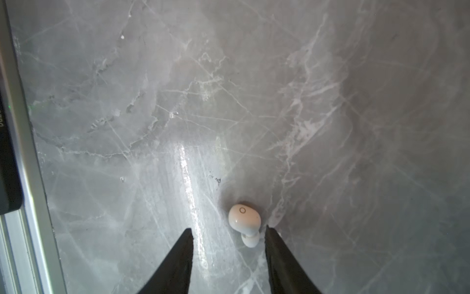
Q1. Compute the lateral displacement of the white earbud from the center of the fingertips. (Unit: cm)
A1. Right by 0.8cm

Q2. Distance the end effector must still advance to come level with the white earbud (cm)?
A2. 1.2cm

Q3. on the wrist cam picture how far up or down is the white earbud from where the fingers aim
(Unit: cm)
A3. Up by 0.2cm

